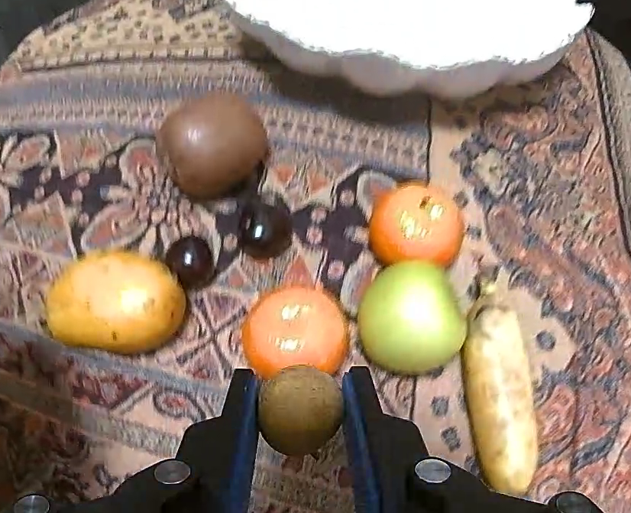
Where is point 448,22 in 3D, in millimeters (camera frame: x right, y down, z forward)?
(110, -191, 342)

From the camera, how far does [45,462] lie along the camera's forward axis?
0.19 metres

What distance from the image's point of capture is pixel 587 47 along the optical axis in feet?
1.13

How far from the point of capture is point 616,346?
0.691ft

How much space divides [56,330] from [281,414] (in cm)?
15.9

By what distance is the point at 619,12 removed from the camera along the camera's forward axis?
36.6cm

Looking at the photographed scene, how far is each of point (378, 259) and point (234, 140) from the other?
98 mm

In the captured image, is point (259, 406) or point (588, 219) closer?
point (259, 406)

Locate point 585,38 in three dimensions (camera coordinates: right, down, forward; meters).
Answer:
(0.253, -0.201, 0.352)

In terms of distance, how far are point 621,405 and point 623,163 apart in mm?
174

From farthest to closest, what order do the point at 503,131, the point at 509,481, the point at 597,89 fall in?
1. the point at 597,89
2. the point at 503,131
3. the point at 509,481

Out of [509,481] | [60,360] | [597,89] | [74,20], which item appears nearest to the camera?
[509,481]

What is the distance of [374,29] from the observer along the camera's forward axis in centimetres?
33.9

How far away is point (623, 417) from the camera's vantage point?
0.628 feet

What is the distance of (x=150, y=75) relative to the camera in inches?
13.01

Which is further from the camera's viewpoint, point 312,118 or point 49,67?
point 49,67

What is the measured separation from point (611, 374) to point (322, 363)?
0.496ft

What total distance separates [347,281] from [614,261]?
0.16 meters

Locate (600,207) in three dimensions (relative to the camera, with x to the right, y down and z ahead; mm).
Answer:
(180, -31, 257)

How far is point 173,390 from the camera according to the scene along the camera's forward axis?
0.689 feet

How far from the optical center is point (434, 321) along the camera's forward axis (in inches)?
7.31

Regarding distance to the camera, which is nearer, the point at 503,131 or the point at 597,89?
the point at 503,131

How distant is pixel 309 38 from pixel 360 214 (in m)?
0.10
